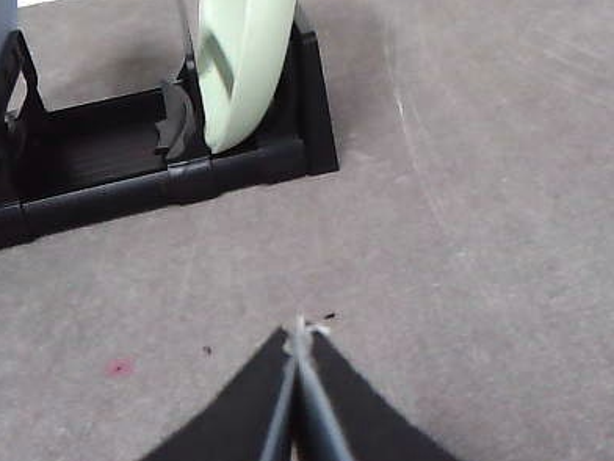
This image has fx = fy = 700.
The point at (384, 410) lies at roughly 9.7 cm from the camera.
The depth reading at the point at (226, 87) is 41.3 cm.
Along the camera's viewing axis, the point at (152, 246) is 35.4 cm out.
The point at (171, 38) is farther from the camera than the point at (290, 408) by 46.2 cm.
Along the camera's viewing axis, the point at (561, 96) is 40.9 cm out.
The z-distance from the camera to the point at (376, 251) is 32.6 cm.
